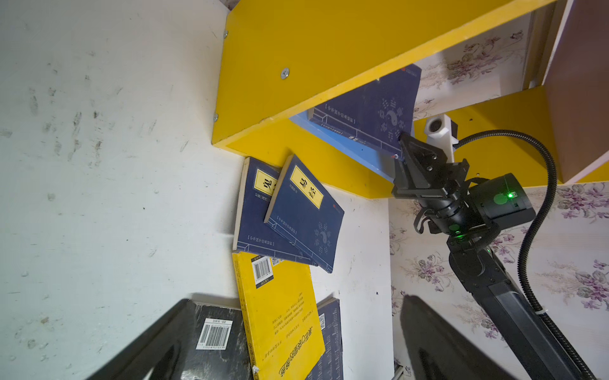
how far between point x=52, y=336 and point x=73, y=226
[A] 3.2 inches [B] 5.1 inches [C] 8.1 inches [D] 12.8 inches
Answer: [A] 3.2 inches
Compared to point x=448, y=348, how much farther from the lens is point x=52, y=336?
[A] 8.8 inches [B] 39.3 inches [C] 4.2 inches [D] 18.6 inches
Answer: [C] 4.2 inches
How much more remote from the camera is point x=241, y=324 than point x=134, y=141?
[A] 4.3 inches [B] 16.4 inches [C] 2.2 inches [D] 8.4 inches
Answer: [C] 2.2 inches
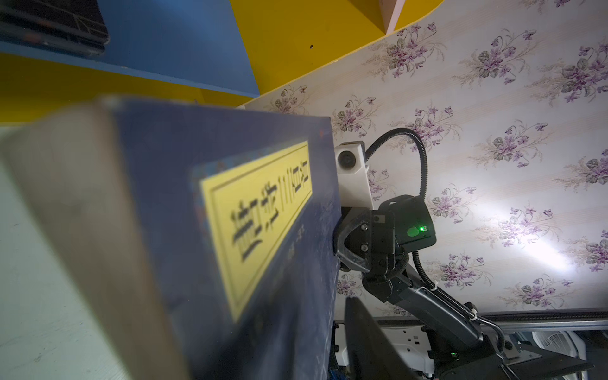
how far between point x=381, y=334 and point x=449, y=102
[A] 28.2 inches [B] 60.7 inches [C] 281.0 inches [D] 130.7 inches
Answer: [A] 28.2 inches
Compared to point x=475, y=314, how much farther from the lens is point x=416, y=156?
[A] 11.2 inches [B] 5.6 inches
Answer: [A] 11.2 inches
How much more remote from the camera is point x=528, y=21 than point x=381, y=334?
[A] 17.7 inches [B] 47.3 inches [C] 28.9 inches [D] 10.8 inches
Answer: [A] 17.7 inches
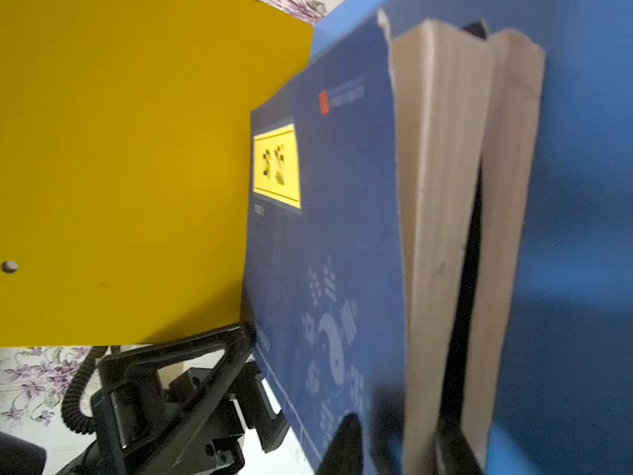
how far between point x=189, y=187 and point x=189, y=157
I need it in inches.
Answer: 0.7 inches.
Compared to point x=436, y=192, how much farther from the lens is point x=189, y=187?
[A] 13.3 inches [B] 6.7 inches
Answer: [B] 6.7 inches
